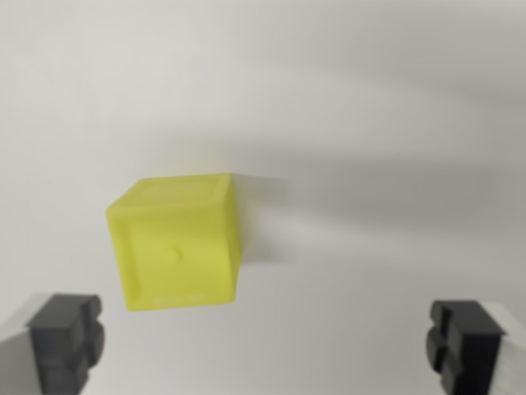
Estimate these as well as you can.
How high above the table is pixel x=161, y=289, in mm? 49 millimeters
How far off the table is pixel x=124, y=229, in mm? 48 millimeters
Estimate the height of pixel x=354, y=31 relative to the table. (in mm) 0 millimeters
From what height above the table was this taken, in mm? 236 millimeters
